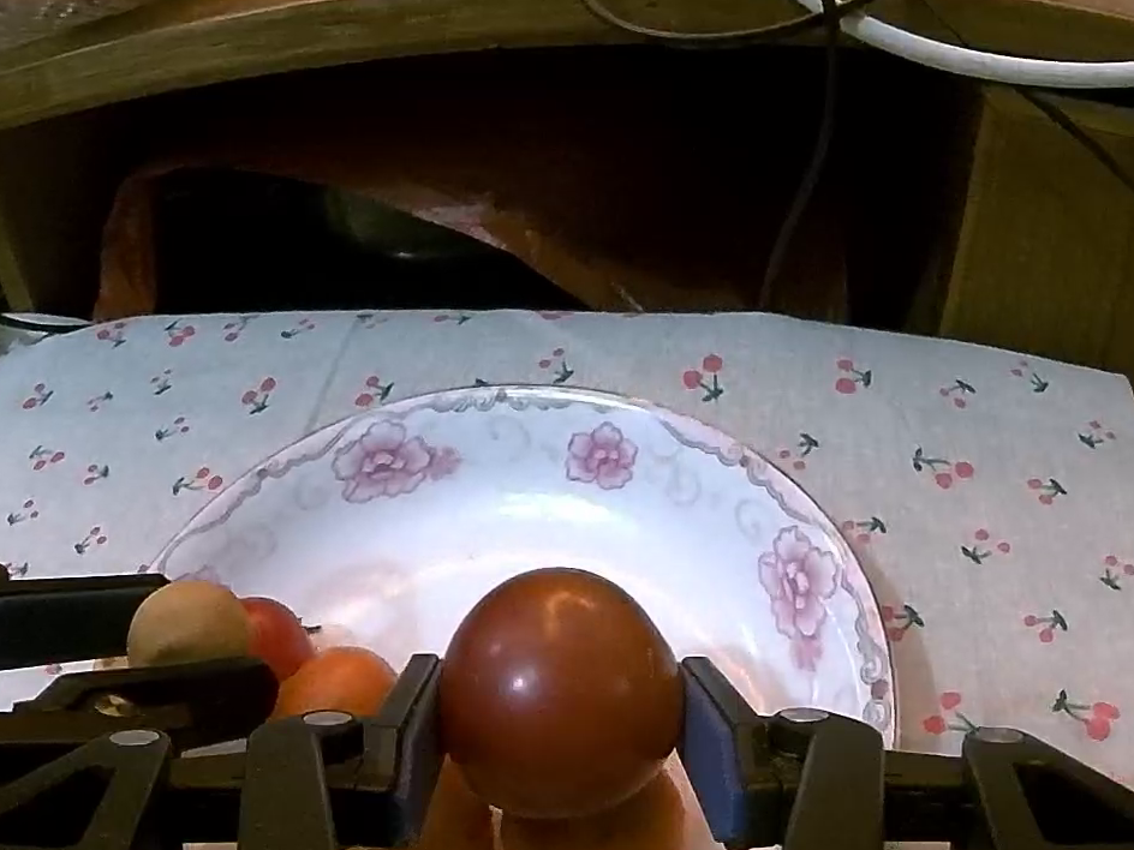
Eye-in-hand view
Query: Swinging the camera left or right would put the small tan round fruit located at (192, 618) farther from the centre of view. Which is it?
Result: right
Query: To start with the rightmost of the two items in the image, which should the arm pick up, the dark red tomato located at (559, 706) or the small tan round fruit located at (192, 618)?
Result: the dark red tomato
